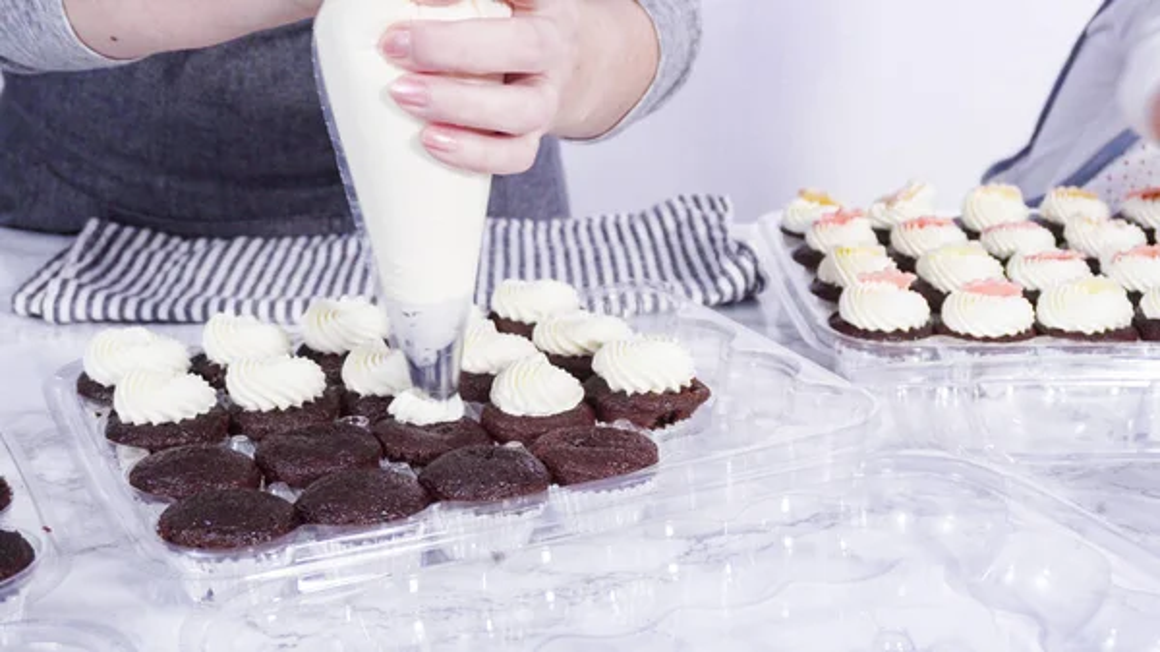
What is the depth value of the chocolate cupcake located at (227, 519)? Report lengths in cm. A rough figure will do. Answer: ~75 centimetres.
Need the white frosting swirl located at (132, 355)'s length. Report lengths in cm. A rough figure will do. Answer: ~4 centimetres.
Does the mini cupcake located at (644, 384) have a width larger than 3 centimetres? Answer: Yes.
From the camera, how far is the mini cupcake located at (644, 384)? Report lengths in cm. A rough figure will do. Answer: ~87 centimetres.
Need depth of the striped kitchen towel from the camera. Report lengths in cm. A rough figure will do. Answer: ~107 centimetres.
